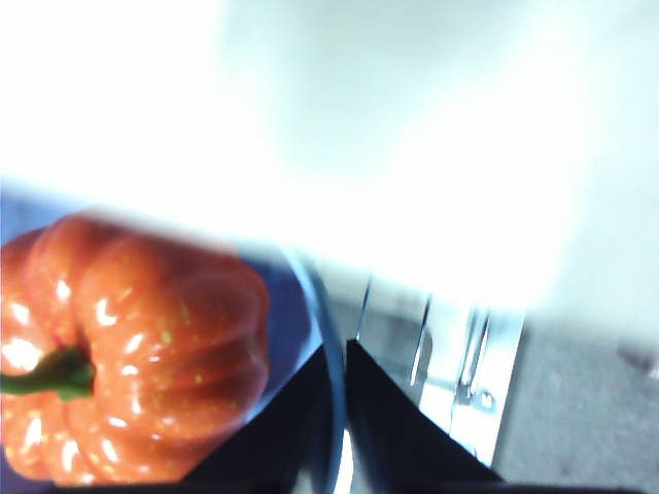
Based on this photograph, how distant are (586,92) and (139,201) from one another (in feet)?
0.64

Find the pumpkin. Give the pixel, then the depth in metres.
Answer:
(135, 351), 0.085 metres

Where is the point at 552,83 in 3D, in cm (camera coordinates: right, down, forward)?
(9.2, -6.9, 20.0)

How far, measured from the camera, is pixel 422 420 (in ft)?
0.27

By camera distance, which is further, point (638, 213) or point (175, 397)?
point (638, 213)

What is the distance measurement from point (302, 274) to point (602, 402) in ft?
0.57

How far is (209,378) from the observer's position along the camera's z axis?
89mm

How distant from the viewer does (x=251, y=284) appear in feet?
0.34

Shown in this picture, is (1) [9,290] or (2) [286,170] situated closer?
(1) [9,290]

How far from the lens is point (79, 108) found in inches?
8.45

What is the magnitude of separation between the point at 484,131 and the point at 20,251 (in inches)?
6.90

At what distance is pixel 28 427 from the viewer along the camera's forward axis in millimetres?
95

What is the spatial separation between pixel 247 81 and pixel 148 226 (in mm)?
134

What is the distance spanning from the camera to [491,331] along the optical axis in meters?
0.20

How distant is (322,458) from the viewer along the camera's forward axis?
0.320 feet

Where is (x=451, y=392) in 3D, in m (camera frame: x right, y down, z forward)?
(0.049, 0.063, 0.199)

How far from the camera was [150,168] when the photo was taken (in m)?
0.20

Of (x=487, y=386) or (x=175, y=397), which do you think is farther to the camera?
(x=487, y=386)
